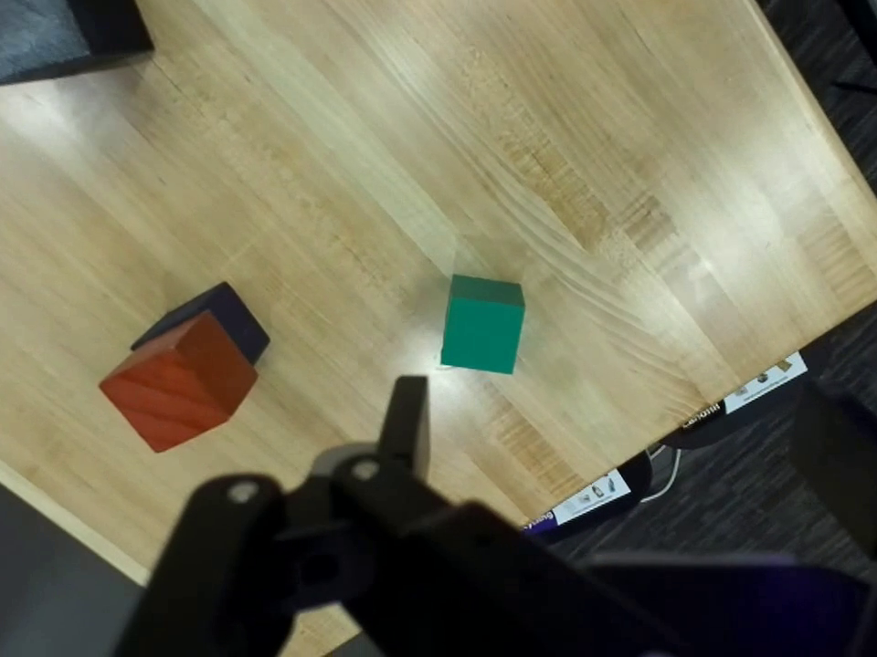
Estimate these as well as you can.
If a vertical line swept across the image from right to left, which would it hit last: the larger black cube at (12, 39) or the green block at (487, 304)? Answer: The larger black cube.
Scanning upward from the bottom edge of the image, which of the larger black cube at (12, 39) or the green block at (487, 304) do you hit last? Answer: The larger black cube.
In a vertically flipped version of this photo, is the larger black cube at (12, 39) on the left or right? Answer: Left.
